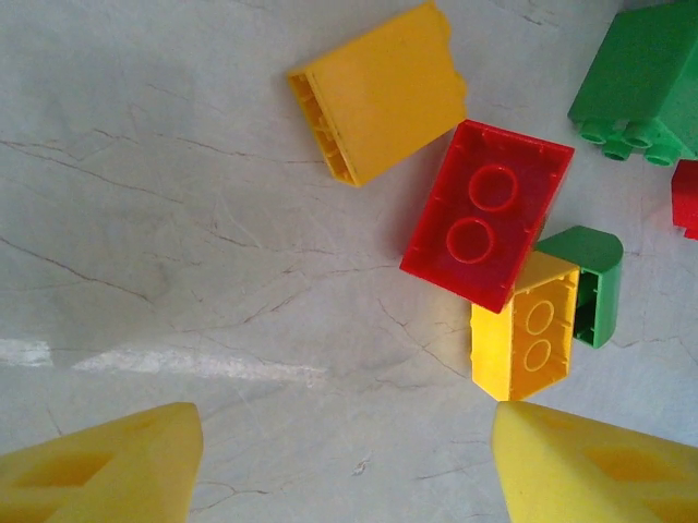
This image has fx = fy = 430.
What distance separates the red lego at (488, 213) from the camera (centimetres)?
Somewhere near 12.1cm.
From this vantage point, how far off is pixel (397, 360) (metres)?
Around 0.155m.
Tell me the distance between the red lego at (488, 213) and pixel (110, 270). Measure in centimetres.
Roughly 10.1cm in a straight line.
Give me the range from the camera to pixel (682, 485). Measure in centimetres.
About 5.8cm from the camera.
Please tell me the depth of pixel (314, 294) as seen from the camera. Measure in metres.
Approximately 0.132m.
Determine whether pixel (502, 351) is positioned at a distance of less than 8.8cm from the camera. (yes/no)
no
